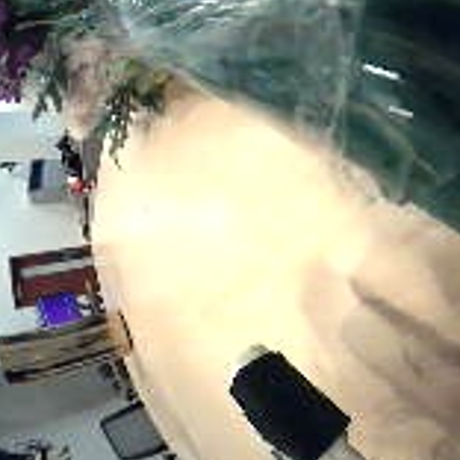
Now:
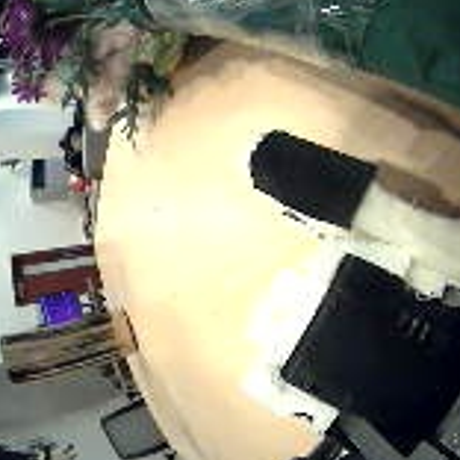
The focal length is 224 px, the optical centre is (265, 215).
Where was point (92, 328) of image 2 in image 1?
[91, 329]
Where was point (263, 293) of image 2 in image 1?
[249, 301]
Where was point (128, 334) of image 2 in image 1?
[125, 335]
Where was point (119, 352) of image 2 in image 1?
[117, 352]
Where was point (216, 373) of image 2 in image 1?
[209, 375]
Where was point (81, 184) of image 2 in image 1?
[79, 185]
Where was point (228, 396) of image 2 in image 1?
[221, 398]
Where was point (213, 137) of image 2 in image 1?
[202, 149]
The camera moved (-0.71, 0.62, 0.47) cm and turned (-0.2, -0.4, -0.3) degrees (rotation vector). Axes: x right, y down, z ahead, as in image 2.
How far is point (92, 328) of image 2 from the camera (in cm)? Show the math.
Match in image 1: (91, 329)
Lens distortion: too large to triangulate
Depth by eye ≈ 32.9 cm
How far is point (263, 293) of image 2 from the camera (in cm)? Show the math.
Match in image 1: (249, 301)
Lens distortion: small
Corrected for the turn = (249, 301) rotated by (0.2, 0.4, 0.3) degrees = (250, 300)
Shift in x = 250 - 263 = -13 px
Pixels from centre = 250 - 265 = -15 px
Depth = (focal length × move right - pixels from centre × move ahead) / shift = (224 × (-0.71) - (-15) × 0.47) / (-13) = (-159.04 - (-7.05)) / (-13) = -151.99 / (-13) = 11.7 cm
